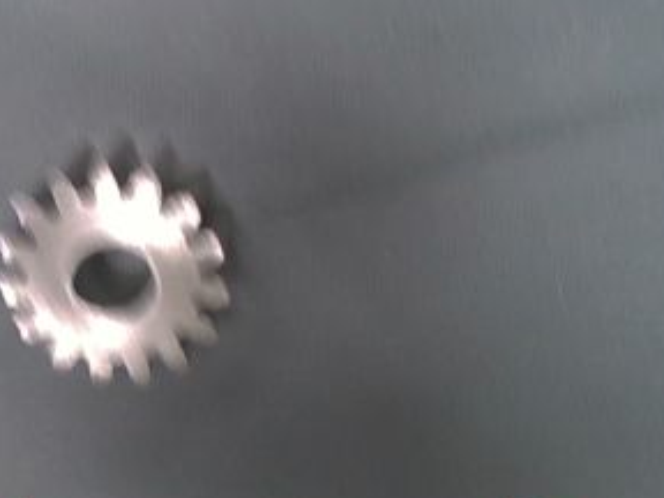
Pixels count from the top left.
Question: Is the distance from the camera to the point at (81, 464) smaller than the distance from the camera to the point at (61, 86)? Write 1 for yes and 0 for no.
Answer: 0

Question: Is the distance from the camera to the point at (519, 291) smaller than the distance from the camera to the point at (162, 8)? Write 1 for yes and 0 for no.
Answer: 0

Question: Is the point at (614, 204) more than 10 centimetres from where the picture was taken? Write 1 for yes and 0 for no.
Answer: 1

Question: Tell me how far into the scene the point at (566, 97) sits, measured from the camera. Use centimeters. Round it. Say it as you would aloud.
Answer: Eighteen centimetres.

